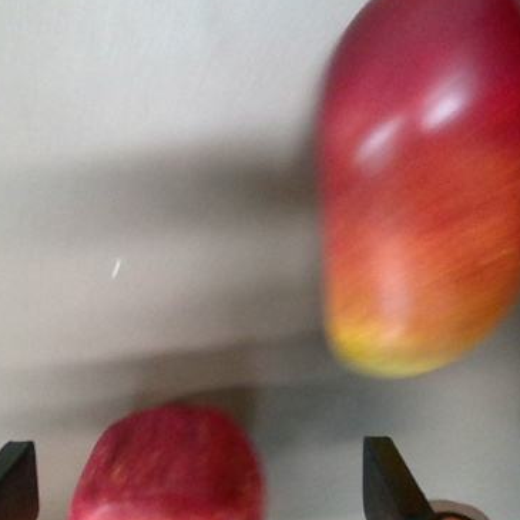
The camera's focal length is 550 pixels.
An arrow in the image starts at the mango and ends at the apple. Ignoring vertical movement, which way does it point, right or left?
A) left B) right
A

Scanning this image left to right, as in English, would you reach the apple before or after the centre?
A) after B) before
B

